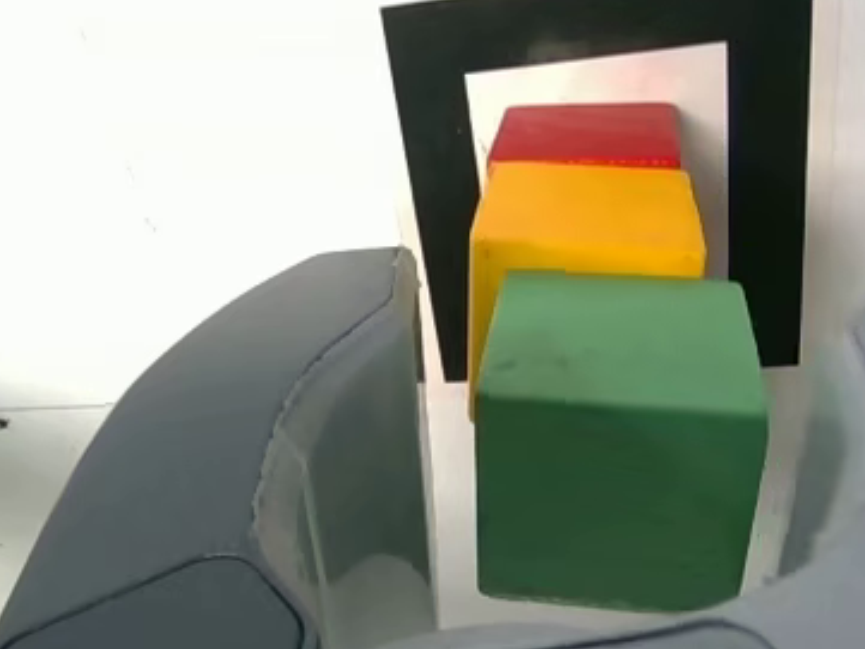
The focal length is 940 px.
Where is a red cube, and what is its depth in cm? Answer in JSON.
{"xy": [583, 135], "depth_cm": 20.7}
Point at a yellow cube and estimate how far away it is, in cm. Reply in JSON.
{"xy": [583, 221], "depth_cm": 16.8}
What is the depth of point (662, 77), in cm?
22.0
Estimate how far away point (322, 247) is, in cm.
25.9
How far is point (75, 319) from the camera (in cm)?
28.8
